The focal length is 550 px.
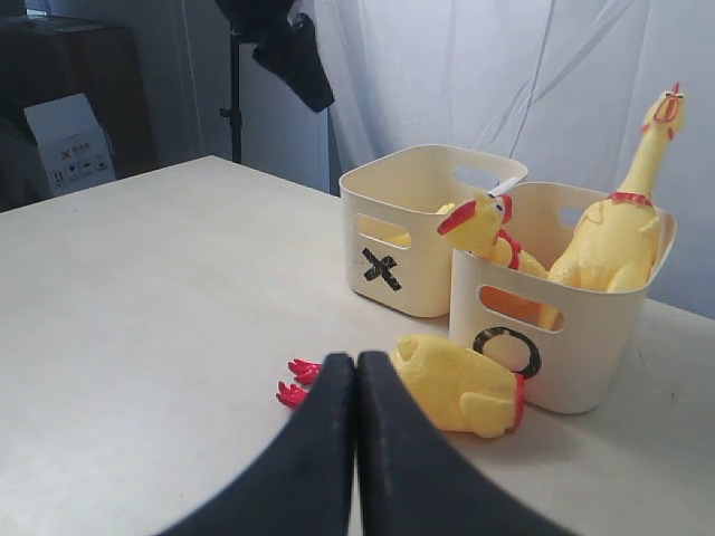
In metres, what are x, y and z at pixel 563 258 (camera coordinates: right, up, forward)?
(0.215, -0.015, 0.572)

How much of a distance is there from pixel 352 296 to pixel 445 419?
0.249 metres

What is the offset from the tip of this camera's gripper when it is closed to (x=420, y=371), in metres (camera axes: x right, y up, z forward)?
(0.056, -0.079, 0.366)

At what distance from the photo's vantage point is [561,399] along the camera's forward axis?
51.7cm

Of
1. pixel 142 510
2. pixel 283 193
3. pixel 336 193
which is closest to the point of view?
pixel 142 510

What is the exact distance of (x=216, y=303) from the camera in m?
0.689

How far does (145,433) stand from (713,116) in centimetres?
77.1

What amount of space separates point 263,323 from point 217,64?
1147mm

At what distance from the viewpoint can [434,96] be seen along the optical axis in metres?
1.007

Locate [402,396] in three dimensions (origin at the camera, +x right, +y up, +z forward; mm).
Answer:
(8, -26, 95)

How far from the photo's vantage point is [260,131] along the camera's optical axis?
1557 millimetres

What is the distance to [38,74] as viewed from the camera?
1.623 meters

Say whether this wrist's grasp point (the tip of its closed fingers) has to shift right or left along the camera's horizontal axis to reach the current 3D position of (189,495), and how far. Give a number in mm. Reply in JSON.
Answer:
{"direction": "left", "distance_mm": 134}

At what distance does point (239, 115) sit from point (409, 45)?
42.4cm

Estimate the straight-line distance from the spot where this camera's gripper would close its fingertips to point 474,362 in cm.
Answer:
40.2

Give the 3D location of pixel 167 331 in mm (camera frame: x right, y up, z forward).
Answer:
(-217, -100, 636)

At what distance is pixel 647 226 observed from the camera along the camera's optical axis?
551 millimetres

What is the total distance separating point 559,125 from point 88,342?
724 mm

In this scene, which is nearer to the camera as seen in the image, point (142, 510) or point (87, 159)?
point (142, 510)

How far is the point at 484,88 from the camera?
0.929 metres

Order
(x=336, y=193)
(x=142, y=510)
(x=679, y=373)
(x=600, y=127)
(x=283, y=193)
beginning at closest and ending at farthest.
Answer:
1. (x=142, y=510)
2. (x=679, y=373)
3. (x=600, y=127)
4. (x=283, y=193)
5. (x=336, y=193)

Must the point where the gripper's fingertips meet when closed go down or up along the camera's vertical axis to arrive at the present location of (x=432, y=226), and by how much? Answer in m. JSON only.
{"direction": "up", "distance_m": 0.053}

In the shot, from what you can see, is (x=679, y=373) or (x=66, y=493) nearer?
(x=66, y=493)

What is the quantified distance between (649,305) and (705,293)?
0.548ft

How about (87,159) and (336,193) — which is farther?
(87,159)

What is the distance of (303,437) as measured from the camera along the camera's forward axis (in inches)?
3.24

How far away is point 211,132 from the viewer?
172.7 centimetres
